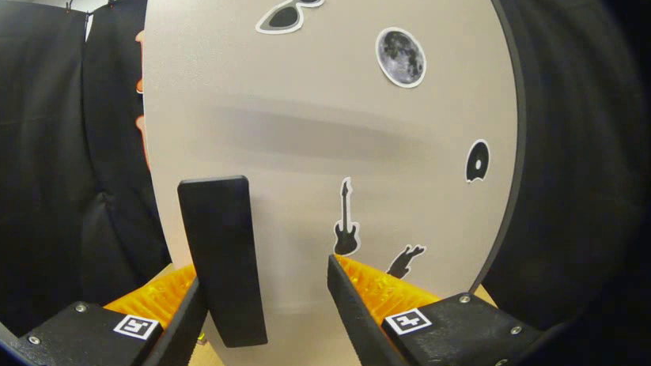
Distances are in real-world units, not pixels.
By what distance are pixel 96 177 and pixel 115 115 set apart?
281 millimetres

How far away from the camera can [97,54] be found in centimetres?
56.3

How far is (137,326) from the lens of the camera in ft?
0.201

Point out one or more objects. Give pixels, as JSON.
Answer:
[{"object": "shoe cabinet door", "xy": [323, 119]}]

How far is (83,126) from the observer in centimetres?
60.7

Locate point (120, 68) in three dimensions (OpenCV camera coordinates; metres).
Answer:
(-0.691, -0.447, 0.599)

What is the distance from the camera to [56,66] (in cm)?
43.9

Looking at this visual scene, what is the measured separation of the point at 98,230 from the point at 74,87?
637mm

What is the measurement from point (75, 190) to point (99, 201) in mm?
110

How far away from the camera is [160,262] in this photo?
0.819m

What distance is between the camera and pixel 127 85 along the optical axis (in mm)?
620

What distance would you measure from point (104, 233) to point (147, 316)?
0.955 m

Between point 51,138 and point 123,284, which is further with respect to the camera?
point 123,284

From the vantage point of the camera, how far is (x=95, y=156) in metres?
0.650

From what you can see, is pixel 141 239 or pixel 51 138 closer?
pixel 51 138

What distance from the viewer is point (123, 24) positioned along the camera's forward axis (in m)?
0.553

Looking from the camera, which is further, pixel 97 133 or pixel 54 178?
pixel 97 133

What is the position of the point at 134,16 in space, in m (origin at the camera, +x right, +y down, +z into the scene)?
(-0.658, -0.689, 0.552)
